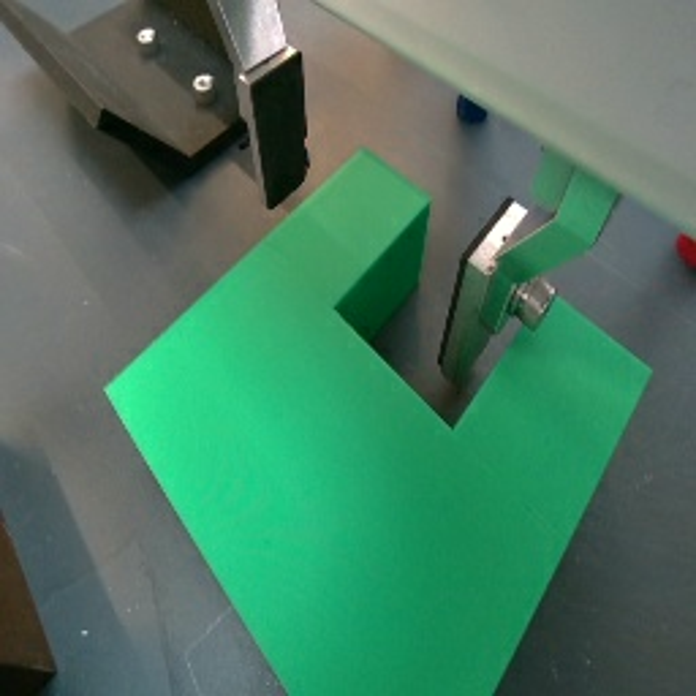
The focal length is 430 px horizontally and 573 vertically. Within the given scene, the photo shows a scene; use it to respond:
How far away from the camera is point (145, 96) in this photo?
20.4 cm

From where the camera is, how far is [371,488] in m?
0.10

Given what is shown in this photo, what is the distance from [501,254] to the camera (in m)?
0.10

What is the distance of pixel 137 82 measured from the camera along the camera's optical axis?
210 mm

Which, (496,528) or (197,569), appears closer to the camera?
(496,528)

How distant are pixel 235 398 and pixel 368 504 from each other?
3.8 cm

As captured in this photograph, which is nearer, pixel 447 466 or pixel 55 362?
pixel 447 466

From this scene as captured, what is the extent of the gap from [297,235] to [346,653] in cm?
8.6

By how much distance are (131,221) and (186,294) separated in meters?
0.04

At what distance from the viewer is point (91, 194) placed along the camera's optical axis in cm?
18.6

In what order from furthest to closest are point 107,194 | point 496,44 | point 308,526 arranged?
1. point 107,194
2. point 308,526
3. point 496,44

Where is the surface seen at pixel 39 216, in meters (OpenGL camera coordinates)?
(-0.130, 0.042, -0.181)

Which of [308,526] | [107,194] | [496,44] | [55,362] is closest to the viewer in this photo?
[496,44]

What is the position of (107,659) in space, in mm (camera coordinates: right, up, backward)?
(-61, -61, -109)

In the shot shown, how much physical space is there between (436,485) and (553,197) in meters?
0.06

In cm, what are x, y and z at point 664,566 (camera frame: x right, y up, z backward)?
(8.8, -4.5, -11.4)

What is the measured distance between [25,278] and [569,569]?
0.672 feet

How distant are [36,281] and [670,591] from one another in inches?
8.85

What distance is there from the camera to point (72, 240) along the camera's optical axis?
174mm

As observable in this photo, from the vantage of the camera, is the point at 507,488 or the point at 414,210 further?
the point at 414,210

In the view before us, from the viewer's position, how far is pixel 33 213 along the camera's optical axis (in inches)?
7.16

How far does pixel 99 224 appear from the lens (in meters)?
0.18

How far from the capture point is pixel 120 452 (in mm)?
134
